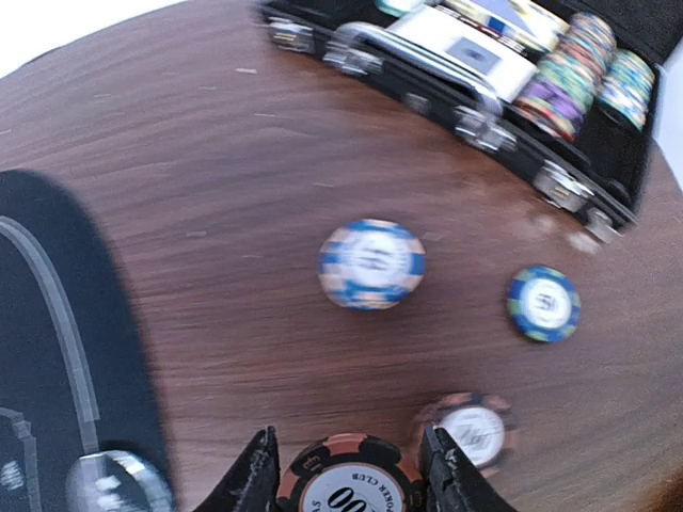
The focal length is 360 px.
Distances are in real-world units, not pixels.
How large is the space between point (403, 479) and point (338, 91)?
22.7 cm

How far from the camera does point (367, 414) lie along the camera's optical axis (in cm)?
15.5

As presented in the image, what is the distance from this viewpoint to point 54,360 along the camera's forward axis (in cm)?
16.1

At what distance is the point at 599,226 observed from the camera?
17.7cm

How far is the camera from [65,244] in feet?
0.620

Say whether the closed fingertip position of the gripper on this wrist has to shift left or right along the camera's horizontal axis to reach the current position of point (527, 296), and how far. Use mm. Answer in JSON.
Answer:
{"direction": "right", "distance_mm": 90}

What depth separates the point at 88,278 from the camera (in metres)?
0.180

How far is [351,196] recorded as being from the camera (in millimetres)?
198

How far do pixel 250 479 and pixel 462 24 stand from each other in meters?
0.287

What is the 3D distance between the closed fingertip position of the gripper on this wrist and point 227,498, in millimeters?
44

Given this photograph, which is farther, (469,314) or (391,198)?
(391,198)

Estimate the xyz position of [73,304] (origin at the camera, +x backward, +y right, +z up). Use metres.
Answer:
(-0.174, -0.165, -0.031)

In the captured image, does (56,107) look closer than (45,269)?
No

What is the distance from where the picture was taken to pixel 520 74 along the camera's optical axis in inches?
8.01

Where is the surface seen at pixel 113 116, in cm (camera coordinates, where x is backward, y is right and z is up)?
(-23.2, -18.5, 10.9)

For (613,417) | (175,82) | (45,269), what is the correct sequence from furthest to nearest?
(175,82)
(45,269)
(613,417)

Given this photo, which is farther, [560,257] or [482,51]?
[482,51]

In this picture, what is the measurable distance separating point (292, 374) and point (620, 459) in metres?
0.186

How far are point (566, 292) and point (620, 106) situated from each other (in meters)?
0.140

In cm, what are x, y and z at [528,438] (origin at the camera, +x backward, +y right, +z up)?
(-14.6, 8.9, -9.1)

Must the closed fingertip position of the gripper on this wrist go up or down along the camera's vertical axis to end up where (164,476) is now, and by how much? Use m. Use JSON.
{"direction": "down", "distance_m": 0.056}

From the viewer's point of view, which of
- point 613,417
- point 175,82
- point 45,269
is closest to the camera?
point 613,417

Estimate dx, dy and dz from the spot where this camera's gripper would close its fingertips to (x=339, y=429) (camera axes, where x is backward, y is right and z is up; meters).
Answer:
(-0.061, -0.005, -0.026)

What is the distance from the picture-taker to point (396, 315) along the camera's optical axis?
17.3 centimetres

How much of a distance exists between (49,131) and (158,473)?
0.292 m

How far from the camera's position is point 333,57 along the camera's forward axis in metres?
0.214

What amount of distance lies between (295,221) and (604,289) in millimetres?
183
